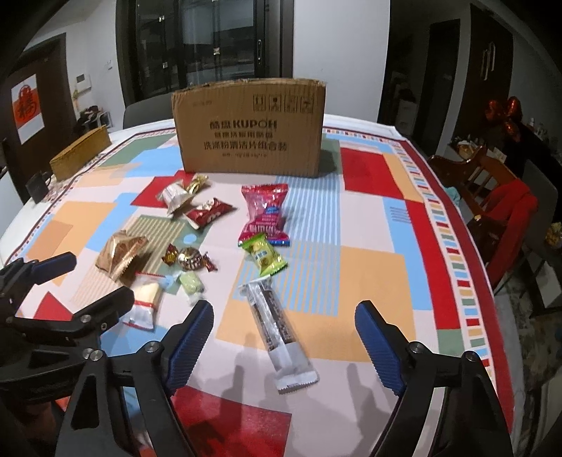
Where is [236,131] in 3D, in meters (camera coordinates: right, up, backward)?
(-0.070, 0.163, -0.285)

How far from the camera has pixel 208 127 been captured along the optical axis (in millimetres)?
283

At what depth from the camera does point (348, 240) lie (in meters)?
0.249

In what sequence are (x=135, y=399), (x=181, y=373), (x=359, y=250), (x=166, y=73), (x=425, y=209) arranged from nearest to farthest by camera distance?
(x=181, y=373) < (x=135, y=399) < (x=359, y=250) < (x=425, y=209) < (x=166, y=73)

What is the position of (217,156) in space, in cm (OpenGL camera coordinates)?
(-10.9, 13.8, -32.1)

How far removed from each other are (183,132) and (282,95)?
0.169 m

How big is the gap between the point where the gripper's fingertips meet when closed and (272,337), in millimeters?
49

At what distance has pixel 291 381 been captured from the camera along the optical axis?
137mm

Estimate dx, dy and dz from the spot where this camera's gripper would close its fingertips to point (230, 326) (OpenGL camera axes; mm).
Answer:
(-49, -38, -49)

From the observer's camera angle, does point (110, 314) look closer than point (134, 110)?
Yes

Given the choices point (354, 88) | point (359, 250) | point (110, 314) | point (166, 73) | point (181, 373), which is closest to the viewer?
point (181, 373)

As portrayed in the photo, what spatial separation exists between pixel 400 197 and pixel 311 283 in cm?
22.4

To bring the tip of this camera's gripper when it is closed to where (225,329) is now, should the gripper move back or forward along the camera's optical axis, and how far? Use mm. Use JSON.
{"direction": "forward", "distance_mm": 47}

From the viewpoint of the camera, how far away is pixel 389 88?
2.540 metres

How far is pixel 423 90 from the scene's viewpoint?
2.163 metres

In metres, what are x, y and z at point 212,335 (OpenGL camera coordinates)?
(-0.063, -0.082, -0.171)

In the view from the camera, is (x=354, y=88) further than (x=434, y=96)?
No

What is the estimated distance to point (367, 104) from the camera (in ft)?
3.822

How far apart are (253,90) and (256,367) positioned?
316mm

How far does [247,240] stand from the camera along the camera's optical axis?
0.225m

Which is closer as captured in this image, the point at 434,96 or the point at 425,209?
the point at 425,209

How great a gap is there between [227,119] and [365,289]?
0.287 m

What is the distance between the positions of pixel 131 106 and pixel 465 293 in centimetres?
141.1

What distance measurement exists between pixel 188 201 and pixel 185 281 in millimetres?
150

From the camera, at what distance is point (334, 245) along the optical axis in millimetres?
243

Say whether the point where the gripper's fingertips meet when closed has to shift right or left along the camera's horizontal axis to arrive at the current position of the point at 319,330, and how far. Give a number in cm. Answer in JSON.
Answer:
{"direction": "right", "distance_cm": 2.9}

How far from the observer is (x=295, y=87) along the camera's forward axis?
228 millimetres
